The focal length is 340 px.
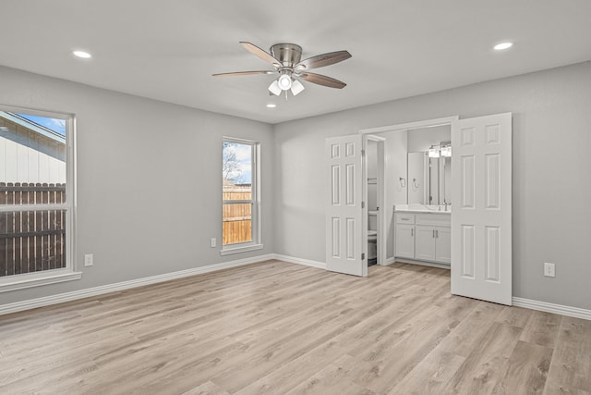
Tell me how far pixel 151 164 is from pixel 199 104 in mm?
1076

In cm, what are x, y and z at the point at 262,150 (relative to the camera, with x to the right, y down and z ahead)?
(-59, -84, 606)

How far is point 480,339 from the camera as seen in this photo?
2828 millimetres

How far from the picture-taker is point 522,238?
3.65 m

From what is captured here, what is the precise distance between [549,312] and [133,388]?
3828 mm

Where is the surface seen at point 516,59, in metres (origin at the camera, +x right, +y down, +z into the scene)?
(2.11, -1.31, 3.24)

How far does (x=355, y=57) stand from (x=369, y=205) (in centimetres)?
336

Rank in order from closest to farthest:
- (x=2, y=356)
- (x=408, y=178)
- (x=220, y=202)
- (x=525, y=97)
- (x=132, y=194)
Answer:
1. (x=2, y=356)
2. (x=525, y=97)
3. (x=132, y=194)
4. (x=220, y=202)
5. (x=408, y=178)

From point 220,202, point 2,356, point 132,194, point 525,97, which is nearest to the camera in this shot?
point 2,356

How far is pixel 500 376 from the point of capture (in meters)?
2.27

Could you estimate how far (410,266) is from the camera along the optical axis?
5594mm

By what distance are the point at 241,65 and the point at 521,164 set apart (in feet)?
10.2

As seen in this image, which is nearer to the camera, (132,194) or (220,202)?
(132,194)

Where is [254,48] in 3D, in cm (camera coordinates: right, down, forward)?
(-30, -107, 245)

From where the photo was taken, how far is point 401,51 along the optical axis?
307 cm

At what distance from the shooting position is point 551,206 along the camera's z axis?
3.48m

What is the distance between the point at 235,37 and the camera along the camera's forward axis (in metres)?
2.76

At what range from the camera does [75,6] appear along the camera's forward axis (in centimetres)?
231

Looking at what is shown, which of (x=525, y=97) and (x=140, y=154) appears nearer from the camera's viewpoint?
(x=525, y=97)

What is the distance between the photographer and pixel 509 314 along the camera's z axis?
3.38 m

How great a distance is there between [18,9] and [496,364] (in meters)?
4.15

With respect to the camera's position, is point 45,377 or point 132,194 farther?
point 132,194

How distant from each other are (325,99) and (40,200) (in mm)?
3600
